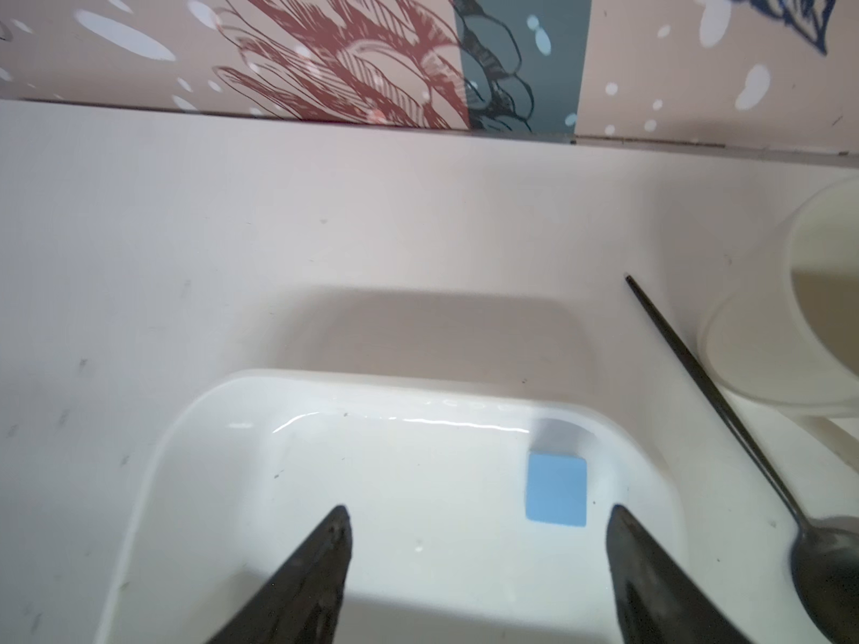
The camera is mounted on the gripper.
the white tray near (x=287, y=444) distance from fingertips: 7 inches
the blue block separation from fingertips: 4 inches
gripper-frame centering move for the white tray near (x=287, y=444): 5 inches left; 3 inches down
